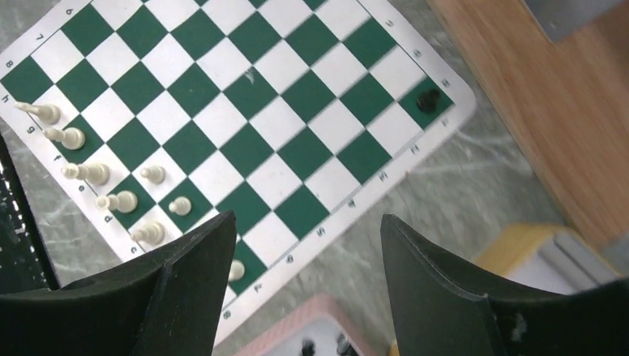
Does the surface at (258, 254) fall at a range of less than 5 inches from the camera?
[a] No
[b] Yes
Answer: a
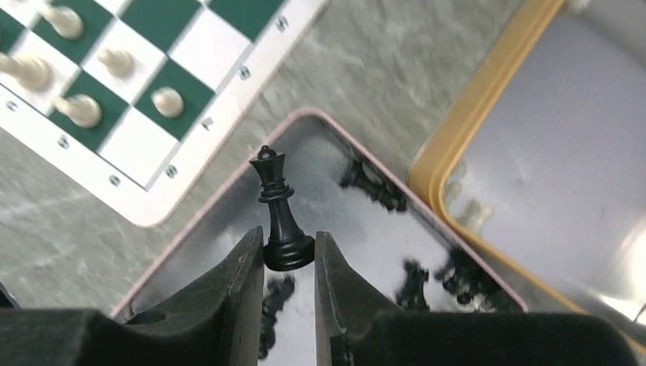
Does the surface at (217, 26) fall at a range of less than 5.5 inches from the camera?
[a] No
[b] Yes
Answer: a
